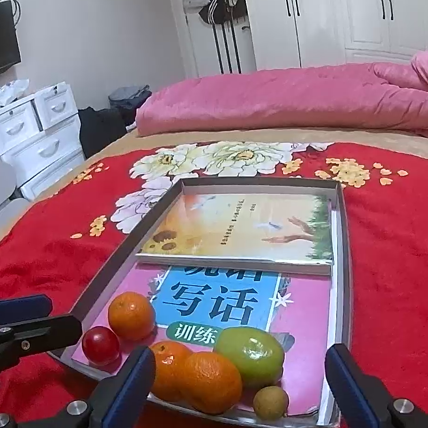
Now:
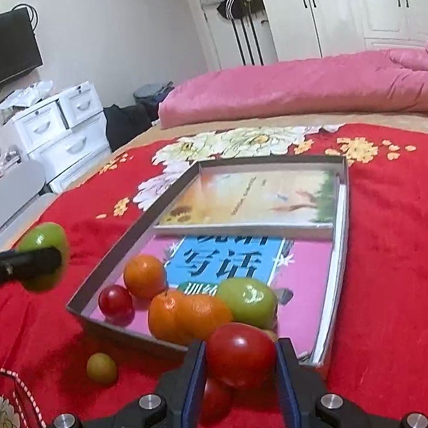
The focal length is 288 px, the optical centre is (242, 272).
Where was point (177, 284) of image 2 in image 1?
[167, 325]
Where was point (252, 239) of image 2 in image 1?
[245, 273]
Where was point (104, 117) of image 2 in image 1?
[79, 120]
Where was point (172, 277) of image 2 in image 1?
[160, 316]
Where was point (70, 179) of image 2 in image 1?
[41, 185]
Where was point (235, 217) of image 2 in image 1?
[225, 248]
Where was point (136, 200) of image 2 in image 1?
[114, 219]
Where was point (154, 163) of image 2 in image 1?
[132, 176]
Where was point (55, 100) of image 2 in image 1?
[30, 100]
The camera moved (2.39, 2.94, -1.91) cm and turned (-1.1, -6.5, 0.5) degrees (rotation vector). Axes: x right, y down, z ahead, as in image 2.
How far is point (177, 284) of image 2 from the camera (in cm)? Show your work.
Match in image 1: (167, 325)
Lens distortion: small
Corrected for the turn = (167, 325) rotated by (1.1, 6.5, -0.5) degrees = (202, 319)
Disparity in y = 319 - 284 = 35 px
Pixels from centre = 319 - 272 = 47 px
Depth = (focal length * move down - pixels from centre * move ahead) / disparity = (288 * 2.94 - 47 * (-1.91)) / 35 = (846.72 - (-89.77)) / 35 = 936.49 / 35 = 26.8 cm
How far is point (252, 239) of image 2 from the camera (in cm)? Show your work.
Match in image 1: (245, 273)
Lens distortion: small
Corrected for the turn = (245, 273) rotated by (1.1, 6.5, -0.5) degrees = (278, 267)
Disparity in y = 267 - 239 = 28 px
Pixels from centre = 267 - 272 = -5 px
Depth = (focal length * move down - pixels from centre * move ahead) / disparity = (288 * 2.94 - (-5) * (-1.91)) / 28 = (846.72 - 9.55) / 28 = 837.17 / 28 = 29.9 cm
